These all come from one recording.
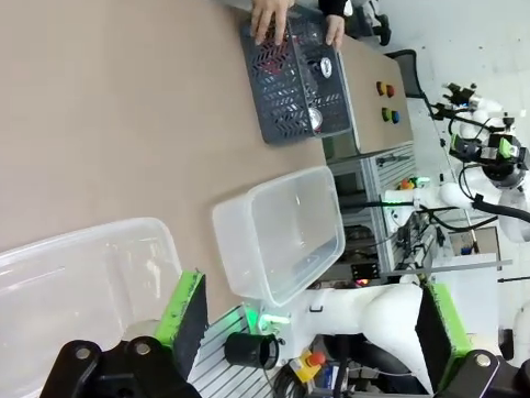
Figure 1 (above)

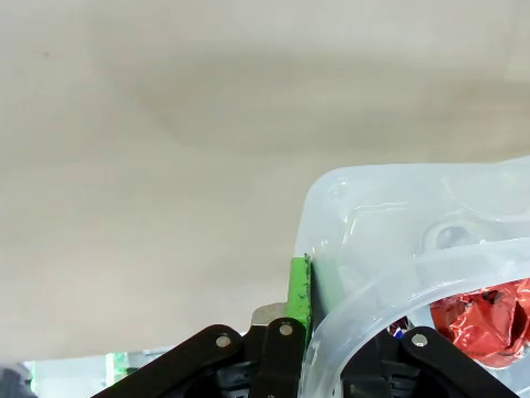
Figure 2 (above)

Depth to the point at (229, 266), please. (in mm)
roughly 391 mm
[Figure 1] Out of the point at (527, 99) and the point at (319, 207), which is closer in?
the point at (319, 207)
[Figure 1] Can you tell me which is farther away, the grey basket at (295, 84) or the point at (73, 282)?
the grey basket at (295, 84)
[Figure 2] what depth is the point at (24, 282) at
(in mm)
roughly 346 mm
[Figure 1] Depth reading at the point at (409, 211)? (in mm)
roughly 2111 mm
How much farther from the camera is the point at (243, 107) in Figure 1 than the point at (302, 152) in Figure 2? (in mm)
477 mm
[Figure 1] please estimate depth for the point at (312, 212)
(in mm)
roughly 997 mm
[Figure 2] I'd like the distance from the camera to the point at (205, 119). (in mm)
roughly 304 mm
